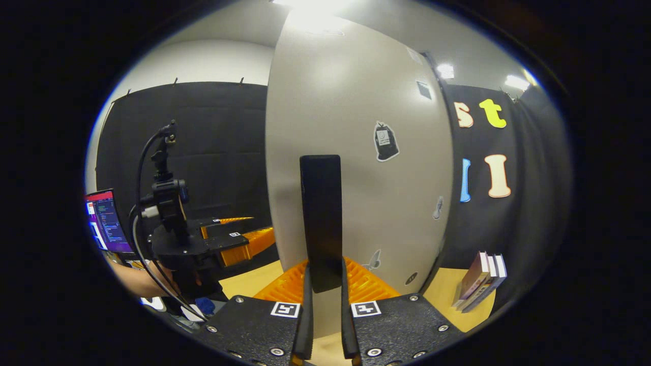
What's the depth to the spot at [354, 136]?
~13.8 centimeters
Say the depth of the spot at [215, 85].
~63.7 centimeters
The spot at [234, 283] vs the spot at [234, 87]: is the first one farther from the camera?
no
